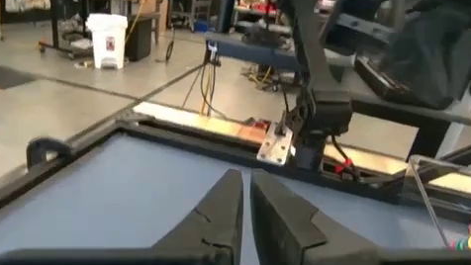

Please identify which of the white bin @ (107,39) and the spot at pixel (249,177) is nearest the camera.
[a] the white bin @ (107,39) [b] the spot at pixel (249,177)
[b]
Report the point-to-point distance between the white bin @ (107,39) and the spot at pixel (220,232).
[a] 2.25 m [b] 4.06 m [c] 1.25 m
[b]
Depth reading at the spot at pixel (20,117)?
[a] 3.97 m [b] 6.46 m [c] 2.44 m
[c]
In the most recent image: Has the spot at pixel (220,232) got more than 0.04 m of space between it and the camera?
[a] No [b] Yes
[b]
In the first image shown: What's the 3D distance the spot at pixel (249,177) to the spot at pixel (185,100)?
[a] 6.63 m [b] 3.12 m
[b]
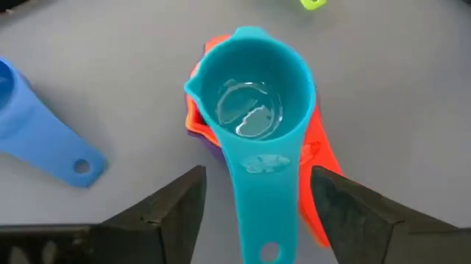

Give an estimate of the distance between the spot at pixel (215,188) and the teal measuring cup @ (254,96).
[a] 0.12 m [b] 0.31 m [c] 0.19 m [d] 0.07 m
[d]
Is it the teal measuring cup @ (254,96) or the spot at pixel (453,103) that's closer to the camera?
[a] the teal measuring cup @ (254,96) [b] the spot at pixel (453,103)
[a]
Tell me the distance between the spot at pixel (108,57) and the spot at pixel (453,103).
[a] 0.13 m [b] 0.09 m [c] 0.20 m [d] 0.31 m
[d]
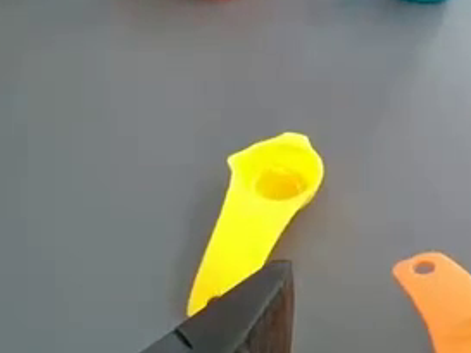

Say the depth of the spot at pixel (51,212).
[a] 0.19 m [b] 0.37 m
[b]
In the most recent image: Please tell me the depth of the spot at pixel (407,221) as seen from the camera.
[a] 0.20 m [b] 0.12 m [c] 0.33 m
[c]
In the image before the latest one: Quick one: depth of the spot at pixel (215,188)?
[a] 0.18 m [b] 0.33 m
[a]
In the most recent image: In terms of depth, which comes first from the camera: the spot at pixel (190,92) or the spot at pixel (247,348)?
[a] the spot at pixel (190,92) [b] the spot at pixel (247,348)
[b]
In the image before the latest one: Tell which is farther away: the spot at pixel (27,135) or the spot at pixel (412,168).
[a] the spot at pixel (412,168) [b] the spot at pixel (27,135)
[a]
